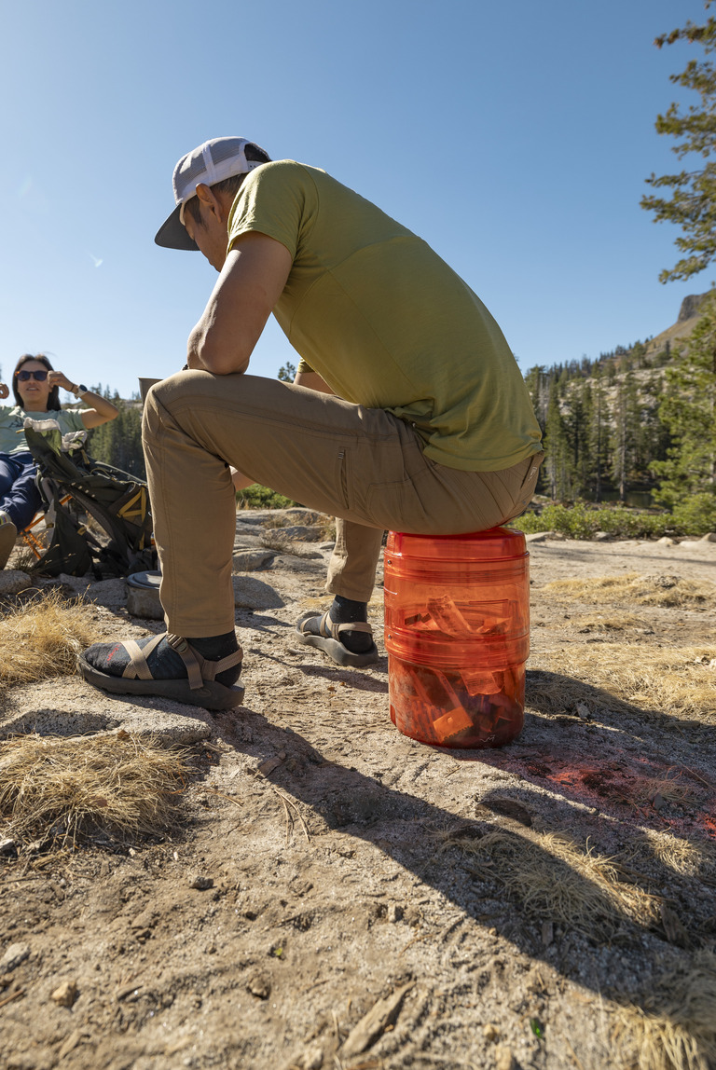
[INFO] the translucent canister lid distance from viewpoint: 114.5 cm
[INFO] the spot at pixel x=200, y=401 z-depth: 109.3 cm
[INFO] the translucent canister lid located at x=460, y=546 / the backpack located at x=91, y=501 distance: 158.3 cm
[INFO] nearer item, the backpack vs the man's sandal located at x=172, y=688: The man's sandal
[INFO] range to the spot at pixel x=413, y=387: 111.7 cm
[INFO] closest to lens, the white and gray trucker cap or the spot at pixel x=20, y=831: The spot at pixel x=20, y=831
